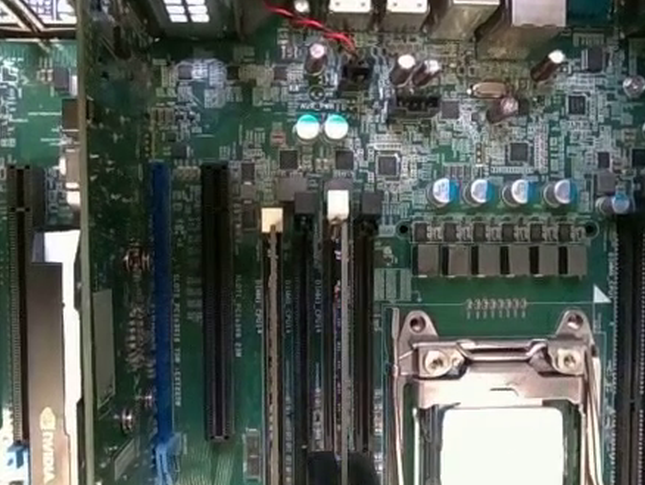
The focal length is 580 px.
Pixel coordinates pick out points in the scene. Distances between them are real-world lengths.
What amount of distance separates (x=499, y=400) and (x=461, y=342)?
0.02m

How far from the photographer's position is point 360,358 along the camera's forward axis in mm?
194

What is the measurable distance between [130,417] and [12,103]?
114 millimetres

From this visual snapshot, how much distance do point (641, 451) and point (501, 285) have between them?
0.08 meters

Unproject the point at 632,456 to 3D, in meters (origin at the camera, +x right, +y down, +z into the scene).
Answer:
(0.109, 0.075, 0.201)

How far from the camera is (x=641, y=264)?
20.5 centimetres

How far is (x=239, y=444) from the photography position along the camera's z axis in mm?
191

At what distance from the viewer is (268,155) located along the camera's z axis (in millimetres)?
197

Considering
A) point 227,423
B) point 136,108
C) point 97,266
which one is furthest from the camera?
point 227,423

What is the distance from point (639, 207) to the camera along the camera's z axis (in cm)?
20.6

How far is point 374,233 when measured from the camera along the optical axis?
0.19m

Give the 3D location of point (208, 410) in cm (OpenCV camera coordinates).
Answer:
(-3.8, 5.6, 18.7)

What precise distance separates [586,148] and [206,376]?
0.15m

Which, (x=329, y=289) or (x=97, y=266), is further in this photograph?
(x=329, y=289)

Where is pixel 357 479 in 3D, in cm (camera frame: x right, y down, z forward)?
(0.8, 5.5, 13.0)

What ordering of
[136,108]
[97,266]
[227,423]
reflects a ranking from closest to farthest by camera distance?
1. [97,266]
2. [136,108]
3. [227,423]

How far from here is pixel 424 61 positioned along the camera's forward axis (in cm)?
19.3

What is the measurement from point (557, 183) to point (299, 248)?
3.49 inches

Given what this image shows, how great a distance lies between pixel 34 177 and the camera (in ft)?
0.60

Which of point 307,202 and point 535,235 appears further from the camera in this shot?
point 535,235

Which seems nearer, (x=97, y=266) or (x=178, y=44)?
(x=97, y=266)

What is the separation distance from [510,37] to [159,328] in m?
0.14

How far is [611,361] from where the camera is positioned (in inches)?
8.09
